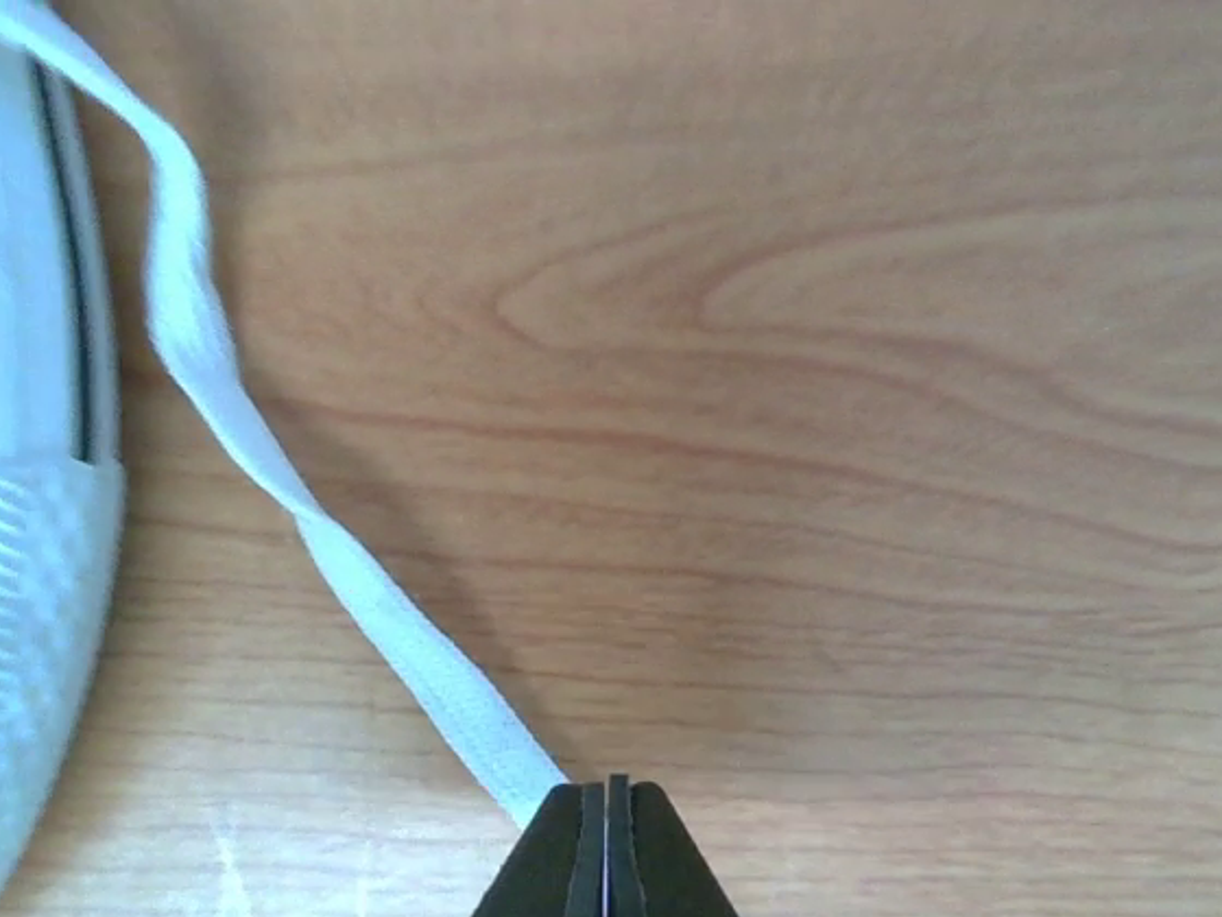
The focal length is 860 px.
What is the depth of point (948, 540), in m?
0.12
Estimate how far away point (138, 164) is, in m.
0.11
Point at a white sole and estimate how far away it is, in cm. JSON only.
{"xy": [29, 507], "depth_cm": 9.6}
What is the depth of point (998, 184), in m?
0.11
